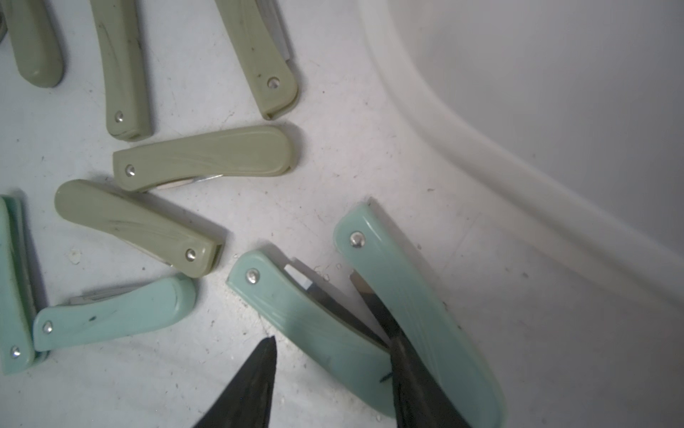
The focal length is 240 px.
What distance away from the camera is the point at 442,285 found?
0.330 ft

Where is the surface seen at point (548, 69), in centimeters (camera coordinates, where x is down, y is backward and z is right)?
(-5.4, -9.6, 8.7)

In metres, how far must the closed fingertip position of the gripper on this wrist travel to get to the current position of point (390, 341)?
0.025

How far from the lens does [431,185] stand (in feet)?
0.337

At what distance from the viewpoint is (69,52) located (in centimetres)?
14.3

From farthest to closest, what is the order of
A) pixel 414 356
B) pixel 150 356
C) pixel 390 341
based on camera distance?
pixel 150 356 > pixel 390 341 > pixel 414 356

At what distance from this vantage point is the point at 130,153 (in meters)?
0.121

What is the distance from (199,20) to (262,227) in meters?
0.109

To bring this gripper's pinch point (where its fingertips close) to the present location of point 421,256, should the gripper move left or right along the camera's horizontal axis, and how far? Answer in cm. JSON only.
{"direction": "right", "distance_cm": 3.7}

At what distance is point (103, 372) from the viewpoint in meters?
0.129

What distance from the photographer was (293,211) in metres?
0.114

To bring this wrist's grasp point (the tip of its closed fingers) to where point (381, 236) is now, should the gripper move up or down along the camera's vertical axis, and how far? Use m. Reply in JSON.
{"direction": "up", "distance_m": 0.042}

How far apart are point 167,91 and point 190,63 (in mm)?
19

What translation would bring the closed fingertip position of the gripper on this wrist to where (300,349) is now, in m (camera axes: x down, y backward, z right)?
(0.007, -0.015, -0.016)

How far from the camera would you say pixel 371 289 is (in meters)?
0.103

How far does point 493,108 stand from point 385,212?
60 millimetres

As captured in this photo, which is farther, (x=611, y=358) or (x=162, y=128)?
(x=162, y=128)

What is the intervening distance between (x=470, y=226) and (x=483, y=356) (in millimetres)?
49

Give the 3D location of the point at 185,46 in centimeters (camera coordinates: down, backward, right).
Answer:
(-8.4, -12.8, -7.9)

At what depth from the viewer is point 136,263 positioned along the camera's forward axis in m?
0.129

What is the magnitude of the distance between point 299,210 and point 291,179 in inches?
0.56

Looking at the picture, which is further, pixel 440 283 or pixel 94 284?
pixel 94 284

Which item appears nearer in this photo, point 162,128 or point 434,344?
point 434,344

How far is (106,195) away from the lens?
12.2 centimetres

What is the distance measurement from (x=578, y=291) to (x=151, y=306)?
184mm

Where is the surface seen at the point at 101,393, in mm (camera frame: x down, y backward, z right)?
(91, -129, -126)

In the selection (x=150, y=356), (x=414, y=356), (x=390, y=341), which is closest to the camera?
(x=414, y=356)
